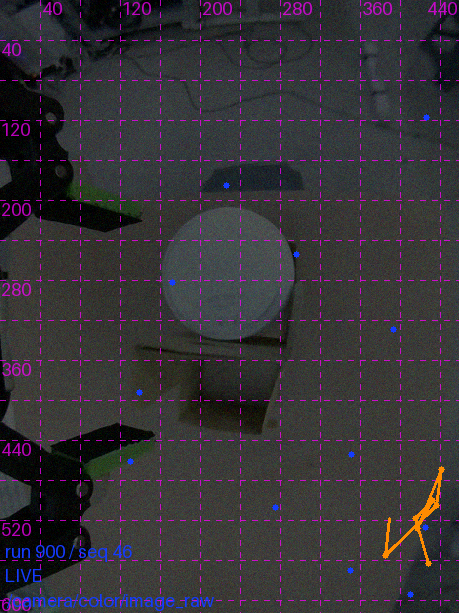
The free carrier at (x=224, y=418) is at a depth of 33.9 cm.
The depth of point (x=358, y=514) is 36.5 cm.
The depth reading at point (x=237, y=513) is 38.6 cm.
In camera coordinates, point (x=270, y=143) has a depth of 126.9 cm.
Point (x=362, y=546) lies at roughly 36.2 cm from the camera.
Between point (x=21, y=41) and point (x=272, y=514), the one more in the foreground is point (x=272, y=514).
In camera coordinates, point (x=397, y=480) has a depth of 36.0 cm.
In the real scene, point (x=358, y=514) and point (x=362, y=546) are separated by 5.8 cm, point to point.
